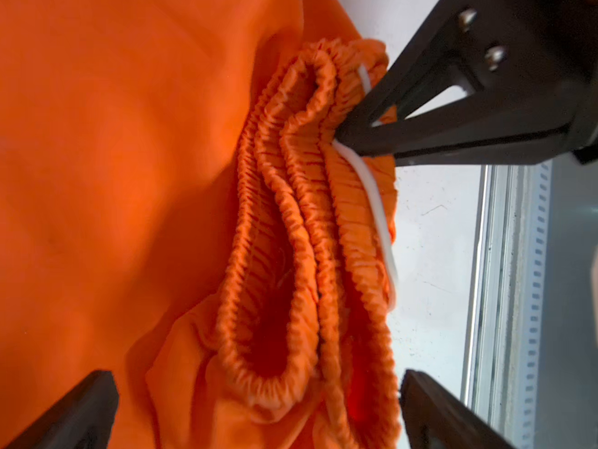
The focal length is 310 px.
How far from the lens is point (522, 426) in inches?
13.90

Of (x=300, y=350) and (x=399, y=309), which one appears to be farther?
(x=399, y=309)

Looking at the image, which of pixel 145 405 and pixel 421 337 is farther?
pixel 421 337

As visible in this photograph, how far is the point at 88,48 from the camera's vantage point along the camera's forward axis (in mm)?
105

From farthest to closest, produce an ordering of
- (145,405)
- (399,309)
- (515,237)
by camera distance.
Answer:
1. (515,237)
2. (399,309)
3. (145,405)

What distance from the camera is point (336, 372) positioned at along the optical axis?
112 mm

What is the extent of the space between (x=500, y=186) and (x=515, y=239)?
0.06 metres

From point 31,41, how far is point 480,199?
32.9 centimetres

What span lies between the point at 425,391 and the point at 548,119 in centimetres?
9.6

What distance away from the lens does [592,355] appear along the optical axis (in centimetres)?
45.7

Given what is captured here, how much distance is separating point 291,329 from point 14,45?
13.5cm

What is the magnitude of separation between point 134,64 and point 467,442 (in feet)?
0.51

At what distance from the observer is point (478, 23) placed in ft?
0.41

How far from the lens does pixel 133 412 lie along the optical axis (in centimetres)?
12.4

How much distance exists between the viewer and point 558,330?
0.40m

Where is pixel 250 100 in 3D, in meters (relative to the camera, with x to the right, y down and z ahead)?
(-0.025, -0.058, 0.149)

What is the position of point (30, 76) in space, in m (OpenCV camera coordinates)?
(-0.096, -0.050, 0.095)

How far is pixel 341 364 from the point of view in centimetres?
11.6

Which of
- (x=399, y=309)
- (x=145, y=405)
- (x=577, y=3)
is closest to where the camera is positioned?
(x=577, y=3)

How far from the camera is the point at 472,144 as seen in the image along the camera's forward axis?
134 millimetres

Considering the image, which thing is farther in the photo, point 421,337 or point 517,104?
point 421,337

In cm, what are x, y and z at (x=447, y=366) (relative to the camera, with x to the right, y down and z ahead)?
(11.9, 10.9, 27.6)

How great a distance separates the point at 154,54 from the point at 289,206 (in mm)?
82
